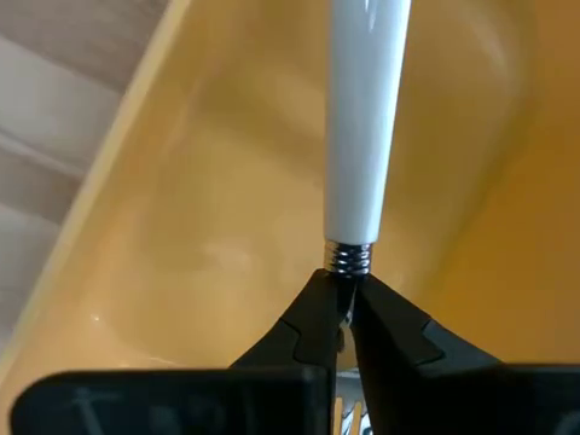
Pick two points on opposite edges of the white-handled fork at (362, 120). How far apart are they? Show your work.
Real size: about 1.4 cm
Endpoints: (327, 116), (393, 124)
Size in pixels = sqrt((393 - 327)^2 + (124 - 116)^2) = 66 px
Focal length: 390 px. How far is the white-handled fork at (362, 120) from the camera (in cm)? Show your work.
Depth = focal length * real size / size in pixels = 390 * 1.4 / 66 = 8.3 cm
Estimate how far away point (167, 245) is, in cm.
13.2
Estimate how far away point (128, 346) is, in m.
0.136
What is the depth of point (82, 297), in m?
0.126
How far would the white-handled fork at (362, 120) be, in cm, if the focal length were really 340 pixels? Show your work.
Depth = focal length * real size / size in pixels = 340 * 1.4 / 66 = 7.2 cm
